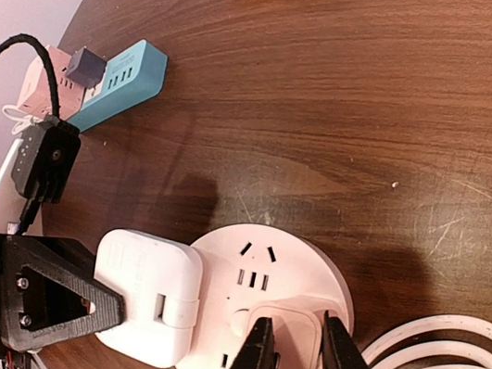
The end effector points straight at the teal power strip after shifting 14 centimeters left and 6 centimeters up.
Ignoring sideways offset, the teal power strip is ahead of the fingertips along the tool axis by 19 centimeters.
